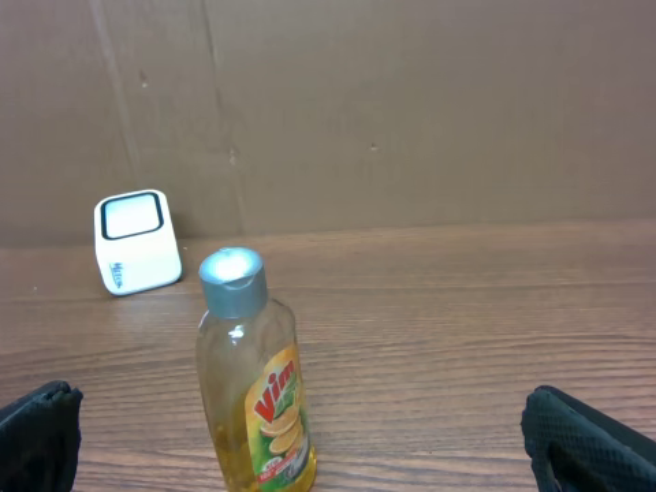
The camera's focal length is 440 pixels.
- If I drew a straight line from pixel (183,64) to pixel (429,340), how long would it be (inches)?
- 17.7 inches
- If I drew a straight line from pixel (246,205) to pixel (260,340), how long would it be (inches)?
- 17.5 inches
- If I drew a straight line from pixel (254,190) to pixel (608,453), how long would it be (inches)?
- 23.2 inches
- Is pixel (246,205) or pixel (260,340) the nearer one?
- pixel (260,340)
